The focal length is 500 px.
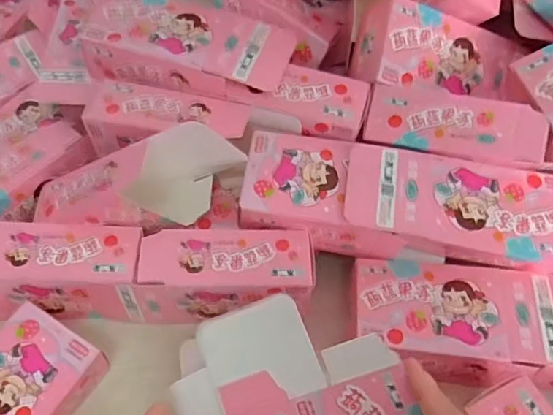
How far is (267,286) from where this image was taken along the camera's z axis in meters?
0.35

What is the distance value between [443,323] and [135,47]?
313 mm

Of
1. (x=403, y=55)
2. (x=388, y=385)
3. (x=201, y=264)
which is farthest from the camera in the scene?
(x=403, y=55)

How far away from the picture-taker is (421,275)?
387 millimetres

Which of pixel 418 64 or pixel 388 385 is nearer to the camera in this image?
pixel 388 385

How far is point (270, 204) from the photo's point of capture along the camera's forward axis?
366 millimetres

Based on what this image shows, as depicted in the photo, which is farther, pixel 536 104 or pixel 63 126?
pixel 63 126

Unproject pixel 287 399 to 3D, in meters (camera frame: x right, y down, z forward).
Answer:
(0.006, 0.116, 0.303)

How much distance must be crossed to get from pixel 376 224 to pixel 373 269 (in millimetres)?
45

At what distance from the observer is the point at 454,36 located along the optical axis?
417mm

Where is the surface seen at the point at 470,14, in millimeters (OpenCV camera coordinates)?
(158, -157, 417)

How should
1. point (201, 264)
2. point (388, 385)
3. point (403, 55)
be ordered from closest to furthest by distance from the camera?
1. point (388, 385)
2. point (201, 264)
3. point (403, 55)

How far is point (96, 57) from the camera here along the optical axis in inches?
15.76

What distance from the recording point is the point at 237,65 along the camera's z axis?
38.3 cm

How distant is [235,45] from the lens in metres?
0.39

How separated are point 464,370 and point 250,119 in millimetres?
244

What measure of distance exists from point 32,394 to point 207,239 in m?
0.16

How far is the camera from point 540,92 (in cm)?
37.4

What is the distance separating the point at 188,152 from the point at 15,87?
23.8 cm

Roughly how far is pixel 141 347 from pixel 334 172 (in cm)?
20.4

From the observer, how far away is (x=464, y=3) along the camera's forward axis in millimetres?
411

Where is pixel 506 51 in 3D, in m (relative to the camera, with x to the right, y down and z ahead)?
(0.194, -0.132, 0.436)

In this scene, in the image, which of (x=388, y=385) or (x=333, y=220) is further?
(x=333, y=220)
